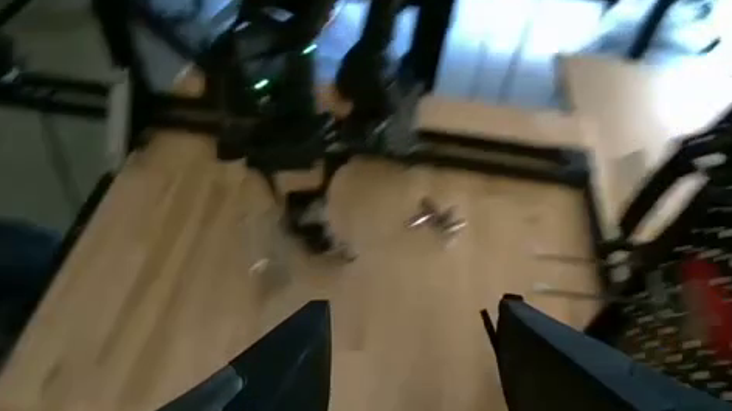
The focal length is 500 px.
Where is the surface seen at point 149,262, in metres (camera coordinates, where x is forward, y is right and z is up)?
(0.661, -0.287, -0.076)

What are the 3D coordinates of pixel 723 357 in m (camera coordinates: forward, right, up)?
(0.323, 0.237, -0.101)

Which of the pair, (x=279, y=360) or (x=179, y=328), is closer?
(x=279, y=360)

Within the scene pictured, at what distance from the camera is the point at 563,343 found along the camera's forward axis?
7.9 cm

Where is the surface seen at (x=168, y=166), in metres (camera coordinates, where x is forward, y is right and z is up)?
(0.778, -0.305, 0.059)

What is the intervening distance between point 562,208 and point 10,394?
0.774 meters

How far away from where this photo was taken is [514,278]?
27.44 inches

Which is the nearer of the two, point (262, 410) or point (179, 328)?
point (262, 410)

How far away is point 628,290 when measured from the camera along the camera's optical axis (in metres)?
0.459

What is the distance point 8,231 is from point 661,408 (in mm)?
1115

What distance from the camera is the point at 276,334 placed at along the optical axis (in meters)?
0.086

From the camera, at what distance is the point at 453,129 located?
2.890 ft

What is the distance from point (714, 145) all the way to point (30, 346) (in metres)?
0.708

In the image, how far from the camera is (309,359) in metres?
0.080

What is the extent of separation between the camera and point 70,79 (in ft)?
2.810

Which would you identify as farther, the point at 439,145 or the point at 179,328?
the point at 439,145

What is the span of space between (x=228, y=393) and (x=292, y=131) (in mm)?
509

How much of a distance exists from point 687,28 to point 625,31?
49.4 centimetres

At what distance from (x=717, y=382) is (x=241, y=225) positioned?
1.888 ft

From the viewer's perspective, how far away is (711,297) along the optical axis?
343 mm

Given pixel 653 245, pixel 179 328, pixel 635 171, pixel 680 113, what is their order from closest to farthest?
1. pixel 653 245
2. pixel 179 328
3. pixel 635 171
4. pixel 680 113

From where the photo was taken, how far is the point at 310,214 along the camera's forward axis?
714mm

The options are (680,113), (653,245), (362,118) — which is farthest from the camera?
(680,113)
